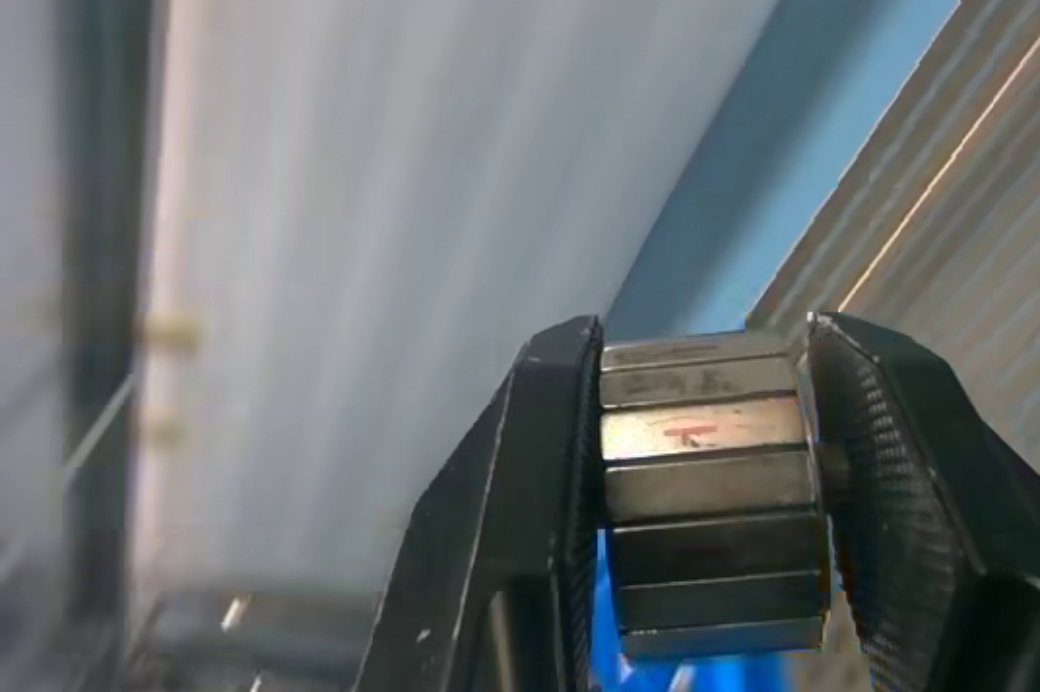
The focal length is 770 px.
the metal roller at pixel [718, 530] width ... 2 centimeters
